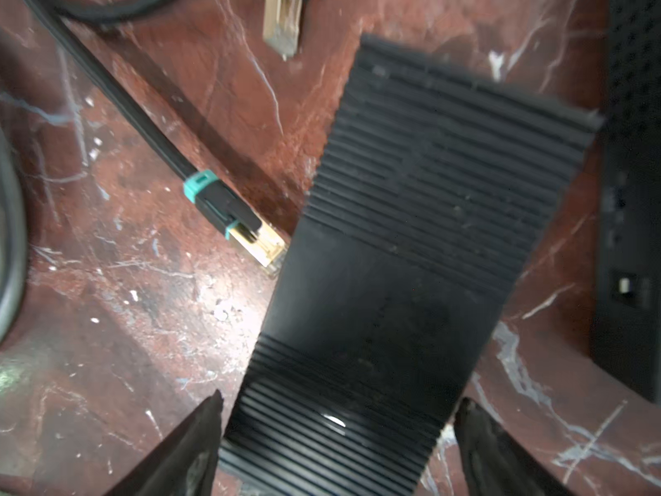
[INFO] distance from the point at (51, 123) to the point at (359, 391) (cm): 16.8
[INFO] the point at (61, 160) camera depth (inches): 5.0
